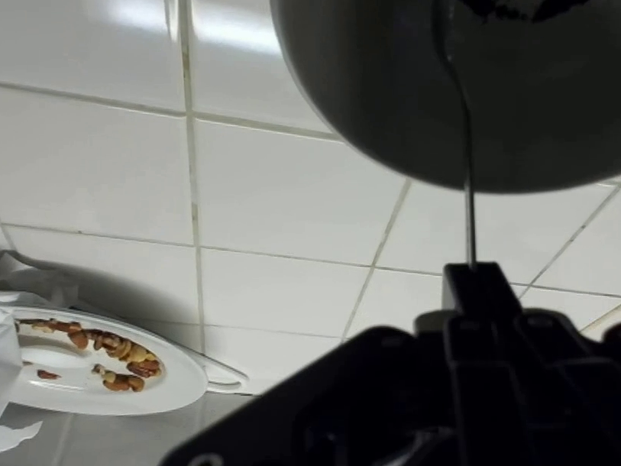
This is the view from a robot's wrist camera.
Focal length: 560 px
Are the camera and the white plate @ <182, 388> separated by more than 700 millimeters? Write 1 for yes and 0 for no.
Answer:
0
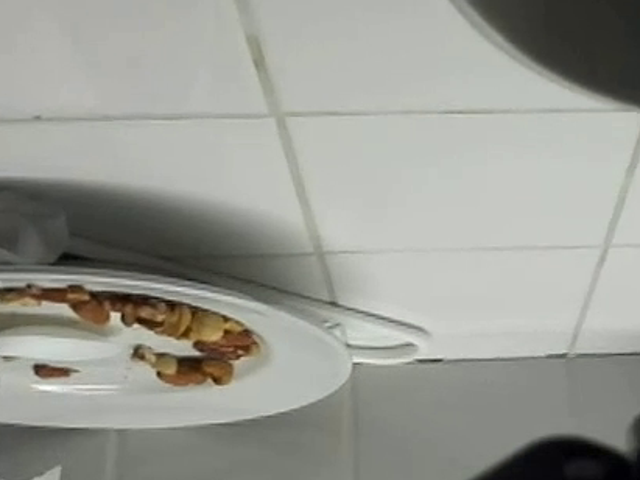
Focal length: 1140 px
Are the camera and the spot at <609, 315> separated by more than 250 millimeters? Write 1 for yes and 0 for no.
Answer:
1
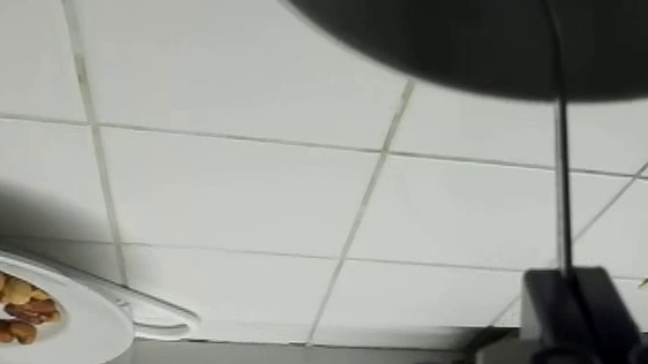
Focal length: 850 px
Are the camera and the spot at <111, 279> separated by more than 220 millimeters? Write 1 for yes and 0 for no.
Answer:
1
